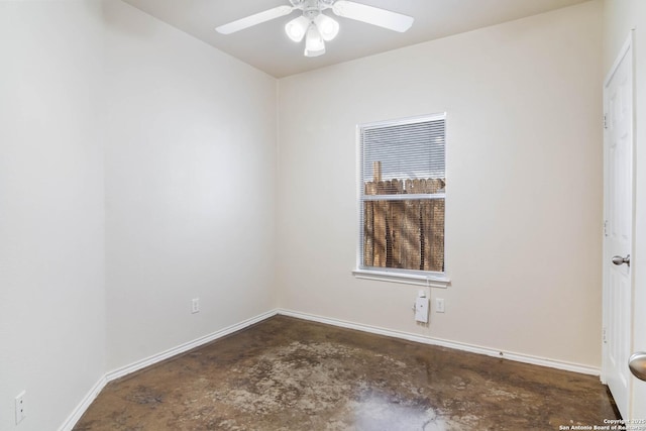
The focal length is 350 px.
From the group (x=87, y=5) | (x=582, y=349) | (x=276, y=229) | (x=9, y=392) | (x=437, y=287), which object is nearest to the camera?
(x=9, y=392)

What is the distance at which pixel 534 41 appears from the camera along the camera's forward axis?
264cm

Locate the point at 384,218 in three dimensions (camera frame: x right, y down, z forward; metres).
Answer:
(0.61, 0.03, 3.45)

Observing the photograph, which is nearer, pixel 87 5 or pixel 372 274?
pixel 87 5

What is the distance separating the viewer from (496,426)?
1896 mm

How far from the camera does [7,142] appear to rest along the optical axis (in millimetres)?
1454

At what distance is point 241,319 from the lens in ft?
11.6

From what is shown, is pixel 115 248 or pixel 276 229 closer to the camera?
pixel 115 248

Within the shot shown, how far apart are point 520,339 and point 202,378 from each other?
2.44m

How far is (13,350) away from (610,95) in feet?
11.6

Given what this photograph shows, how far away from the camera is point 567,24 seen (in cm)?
253

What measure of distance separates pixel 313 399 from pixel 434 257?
165cm

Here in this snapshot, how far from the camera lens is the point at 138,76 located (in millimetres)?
2584

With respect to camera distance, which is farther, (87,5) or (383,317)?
(383,317)

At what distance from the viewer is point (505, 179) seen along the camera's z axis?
278cm

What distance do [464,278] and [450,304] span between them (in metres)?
0.27

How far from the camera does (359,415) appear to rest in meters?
2.01

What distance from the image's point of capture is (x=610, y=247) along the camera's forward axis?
2.23m

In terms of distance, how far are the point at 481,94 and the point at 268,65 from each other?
209 cm

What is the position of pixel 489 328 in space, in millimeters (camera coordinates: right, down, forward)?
(1372, 934, 2859)

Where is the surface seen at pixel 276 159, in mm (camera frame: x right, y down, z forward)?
(-542, -641, 3994)

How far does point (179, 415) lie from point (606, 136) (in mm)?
3251

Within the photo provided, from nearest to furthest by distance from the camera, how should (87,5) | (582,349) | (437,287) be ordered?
1. (87,5)
2. (582,349)
3. (437,287)
